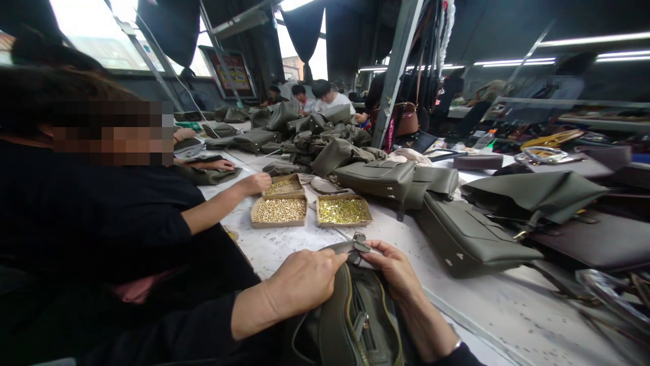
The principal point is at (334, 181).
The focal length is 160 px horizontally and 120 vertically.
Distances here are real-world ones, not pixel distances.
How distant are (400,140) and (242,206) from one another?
85.1 cm

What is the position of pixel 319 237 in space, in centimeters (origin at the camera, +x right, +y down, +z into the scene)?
(-4.4, 21.8, 46.2)

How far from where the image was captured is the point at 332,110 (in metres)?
1.03

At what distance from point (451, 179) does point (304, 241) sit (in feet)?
1.71

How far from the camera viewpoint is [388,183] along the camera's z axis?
46.6 cm

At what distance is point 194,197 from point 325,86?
1800 mm

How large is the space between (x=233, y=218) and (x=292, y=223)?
0.657 feet

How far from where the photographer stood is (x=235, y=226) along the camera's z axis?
48.5 centimetres

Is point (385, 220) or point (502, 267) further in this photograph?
point (385, 220)

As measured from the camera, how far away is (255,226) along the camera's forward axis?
0.47 metres

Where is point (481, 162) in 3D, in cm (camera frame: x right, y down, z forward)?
(81.1, -13.3, 87.7)

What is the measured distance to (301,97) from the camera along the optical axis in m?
2.13

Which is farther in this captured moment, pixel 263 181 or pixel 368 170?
pixel 368 170

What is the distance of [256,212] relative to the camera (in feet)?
1.71

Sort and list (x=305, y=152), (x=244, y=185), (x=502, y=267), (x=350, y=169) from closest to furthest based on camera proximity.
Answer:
(x=502, y=267), (x=244, y=185), (x=350, y=169), (x=305, y=152)

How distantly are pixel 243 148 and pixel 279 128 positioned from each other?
1.067 ft

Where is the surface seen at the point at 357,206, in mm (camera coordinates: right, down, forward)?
(83, 120, 569)

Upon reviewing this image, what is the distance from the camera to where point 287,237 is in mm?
461

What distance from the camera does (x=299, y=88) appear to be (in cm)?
203.8

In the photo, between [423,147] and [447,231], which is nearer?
[447,231]

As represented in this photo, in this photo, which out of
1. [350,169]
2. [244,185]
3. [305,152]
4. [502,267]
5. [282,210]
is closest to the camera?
[502,267]

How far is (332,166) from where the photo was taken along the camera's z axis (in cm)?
67.4

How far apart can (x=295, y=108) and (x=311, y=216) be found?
118.7 centimetres
